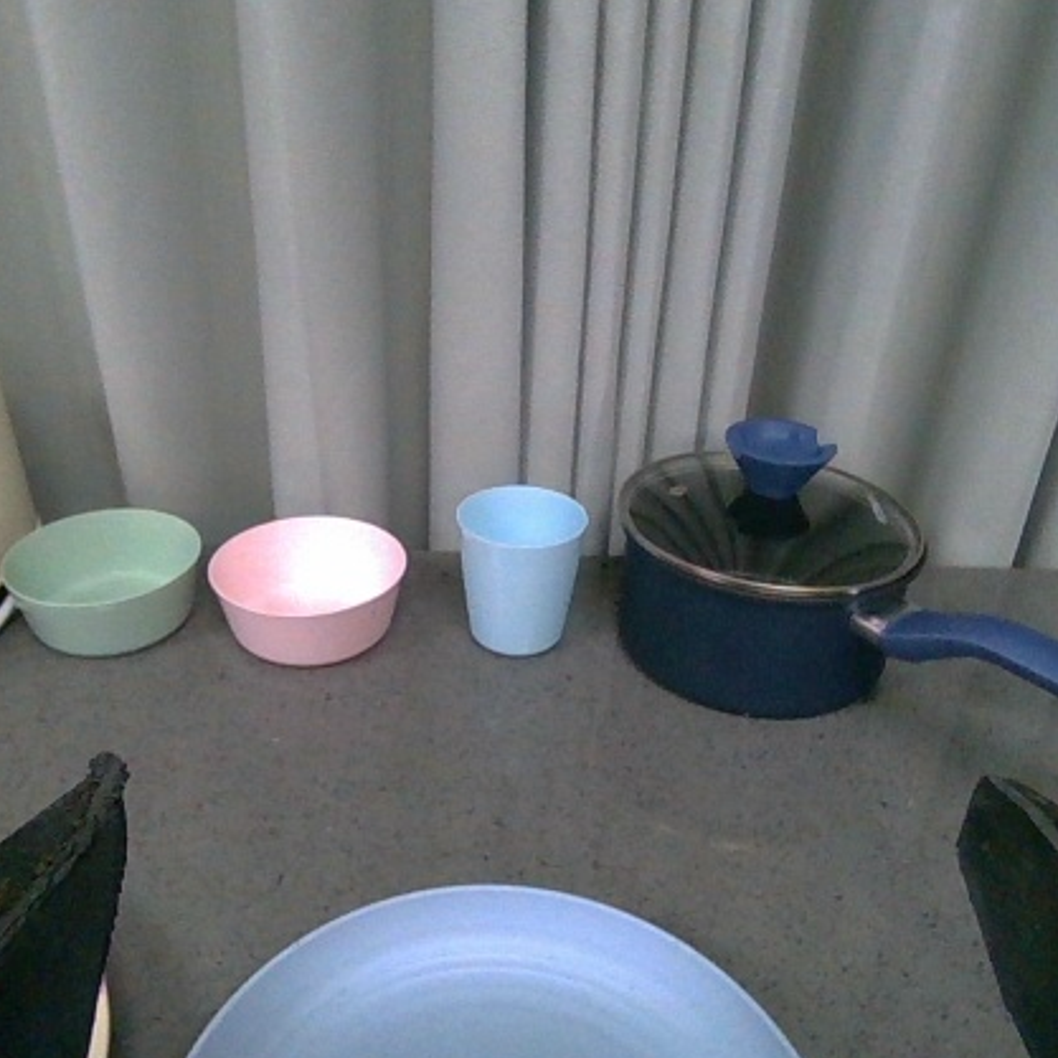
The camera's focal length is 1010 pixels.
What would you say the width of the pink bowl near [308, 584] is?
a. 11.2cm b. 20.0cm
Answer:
a. 11.2cm
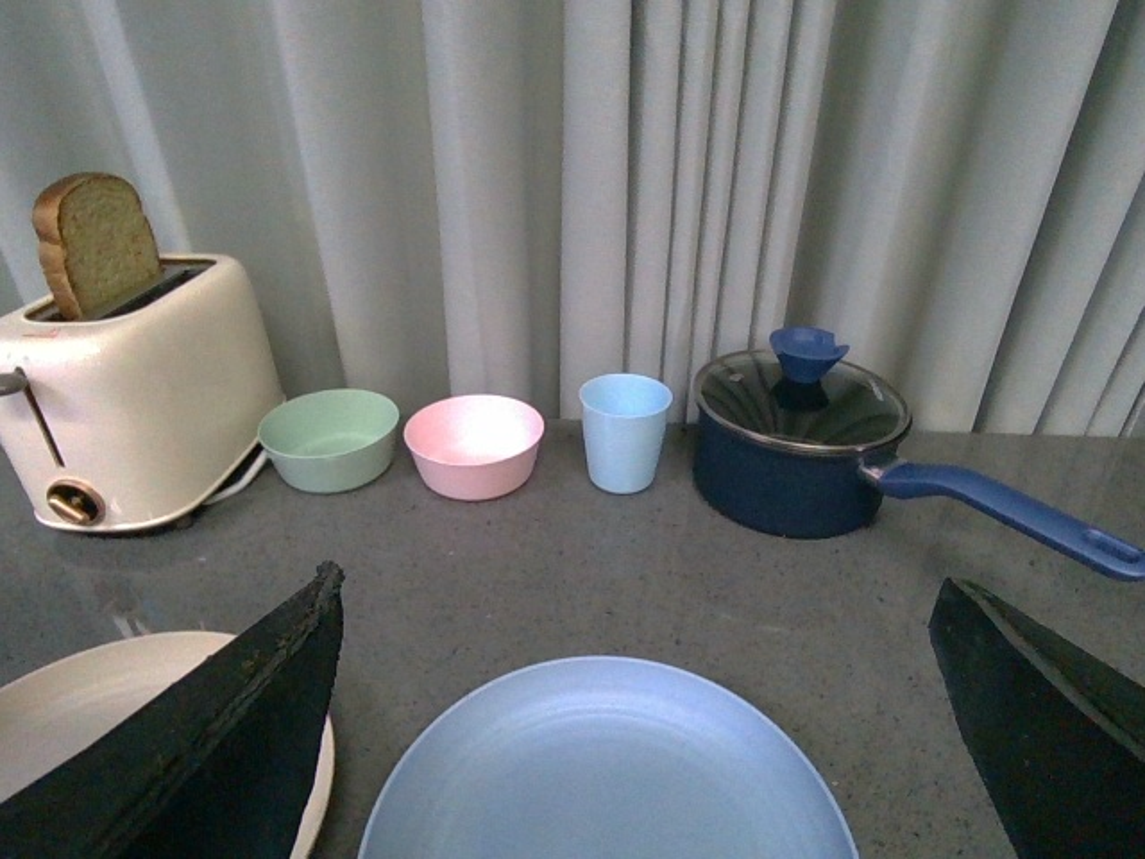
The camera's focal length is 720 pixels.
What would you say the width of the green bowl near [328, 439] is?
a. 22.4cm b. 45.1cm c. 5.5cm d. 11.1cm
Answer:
d. 11.1cm
